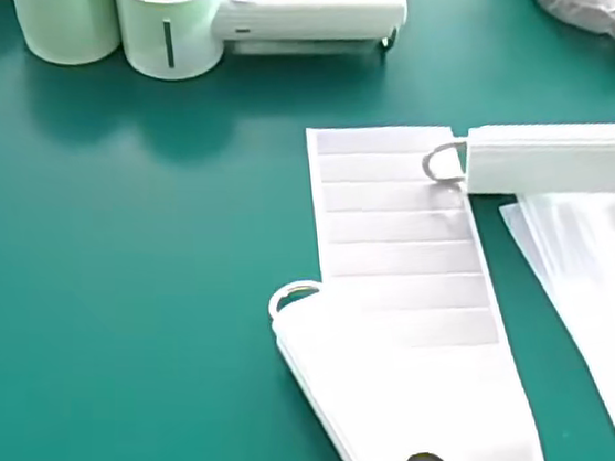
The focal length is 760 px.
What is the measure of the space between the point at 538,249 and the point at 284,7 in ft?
0.68

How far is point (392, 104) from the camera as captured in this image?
0.49 metres

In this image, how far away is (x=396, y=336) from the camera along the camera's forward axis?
1.227 ft

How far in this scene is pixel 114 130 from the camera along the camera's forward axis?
1.514 ft

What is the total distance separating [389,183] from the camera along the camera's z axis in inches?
17.18

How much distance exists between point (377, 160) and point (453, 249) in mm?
71

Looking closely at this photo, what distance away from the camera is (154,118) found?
46.8cm

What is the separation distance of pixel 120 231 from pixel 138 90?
8.8 centimetres

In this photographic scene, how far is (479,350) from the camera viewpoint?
377 mm

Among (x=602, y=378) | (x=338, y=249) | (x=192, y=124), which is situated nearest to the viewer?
(x=602, y=378)

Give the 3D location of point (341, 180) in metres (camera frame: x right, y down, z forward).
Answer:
(0.020, -0.029, 0.436)

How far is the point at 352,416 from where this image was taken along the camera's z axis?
1.096ft

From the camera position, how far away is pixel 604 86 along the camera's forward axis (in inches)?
19.95

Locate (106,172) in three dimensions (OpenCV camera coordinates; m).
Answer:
(-0.120, -0.035, 0.455)

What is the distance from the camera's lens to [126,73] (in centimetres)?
47.5

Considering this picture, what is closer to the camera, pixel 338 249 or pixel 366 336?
pixel 366 336

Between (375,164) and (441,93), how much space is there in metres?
0.08

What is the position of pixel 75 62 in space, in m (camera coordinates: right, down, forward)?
(-0.141, -0.103, 0.464)

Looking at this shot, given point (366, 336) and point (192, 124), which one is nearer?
point (366, 336)

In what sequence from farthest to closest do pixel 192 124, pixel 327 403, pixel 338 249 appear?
pixel 192 124, pixel 338 249, pixel 327 403

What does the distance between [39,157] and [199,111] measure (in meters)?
0.10

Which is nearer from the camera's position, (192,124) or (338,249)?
(338,249)

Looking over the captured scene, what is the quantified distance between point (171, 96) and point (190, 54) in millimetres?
31
